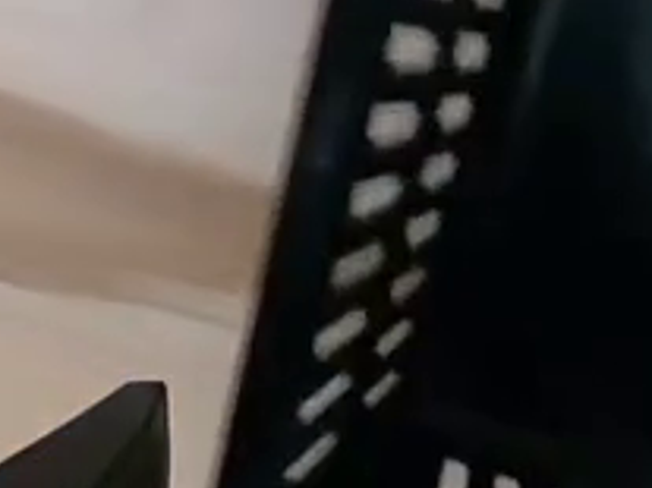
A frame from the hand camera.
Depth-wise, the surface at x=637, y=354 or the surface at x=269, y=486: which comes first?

The surface at x=269, y=486

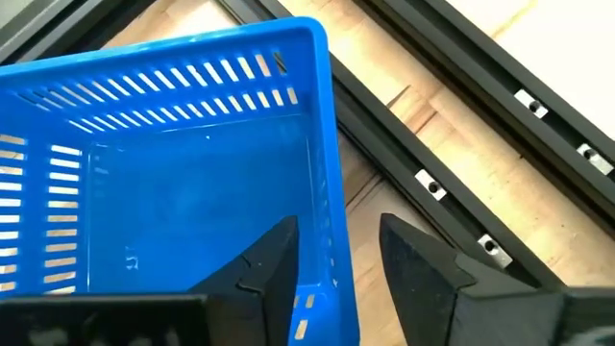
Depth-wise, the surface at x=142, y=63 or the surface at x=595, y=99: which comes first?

The surface at x=142, y=63

